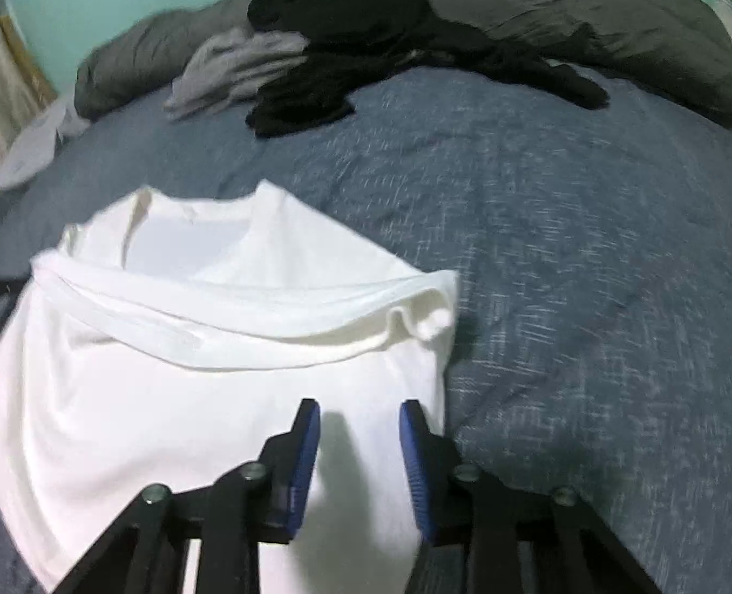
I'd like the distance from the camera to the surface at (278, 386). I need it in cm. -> ~15.8 cm
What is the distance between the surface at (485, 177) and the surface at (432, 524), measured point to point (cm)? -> ~24.2 cm
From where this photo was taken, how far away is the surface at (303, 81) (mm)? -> ~344 mm
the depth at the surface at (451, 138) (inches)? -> ~10.9 in
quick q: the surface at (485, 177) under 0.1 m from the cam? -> Nope
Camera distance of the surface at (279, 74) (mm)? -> ~377 mm
